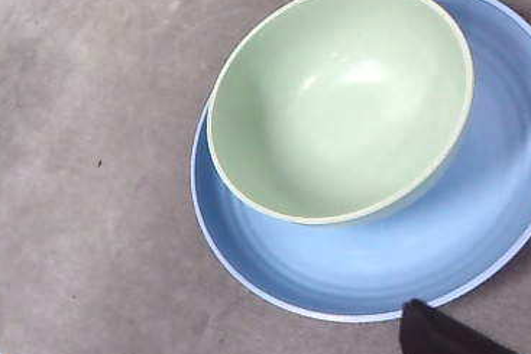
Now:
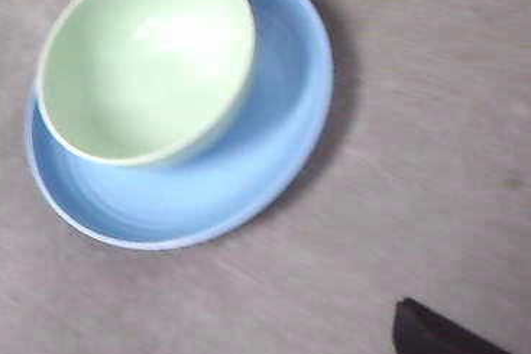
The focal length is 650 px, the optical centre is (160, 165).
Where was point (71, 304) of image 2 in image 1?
[123, 293]
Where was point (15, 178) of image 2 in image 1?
[66, 188]
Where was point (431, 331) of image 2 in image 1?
on the gripper
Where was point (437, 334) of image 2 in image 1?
on the gripper
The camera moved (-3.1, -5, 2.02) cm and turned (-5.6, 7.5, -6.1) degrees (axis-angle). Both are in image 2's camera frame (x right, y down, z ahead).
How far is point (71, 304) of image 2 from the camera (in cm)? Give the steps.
Match in image 1: (123, 293)
Lens distortion: small
With the camera's turn undone = (123, 293) rotated by (5.6, -7.5, 6.1) degrees = (28, 221)
Disparity in y = 221 - 304 = -83 px
Pixels from centre = 221 - 165 = 56 px
Depth = (focal length * move down - pixels from centre * move ahead) / disparity = (650 * (-5) - 56 * 2.02) / (-83) = (-3250 - 113.12) / (-83) = -3363.12 / (-83) = 40.5 cm
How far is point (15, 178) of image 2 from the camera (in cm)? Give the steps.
Match in image 1: (66, 188)
Lens distortion: small
With the camera's turn undone = (66, 188) rotated by (5.6, -7.5, 6.1) degrees = (-22, 109)
Disparity in y = 109 - 178 = -69 px
Pixels from centre = 109 - 165 = -56 px
Depth = (focal length * move down - pixels from centre * move ahead) / disparity = (650 * (-5) - (-56) * 2.02) / (-69) = (-3250 - (-113.12)) / (-69) = -3136.88 / (-69) = 45.5 cm
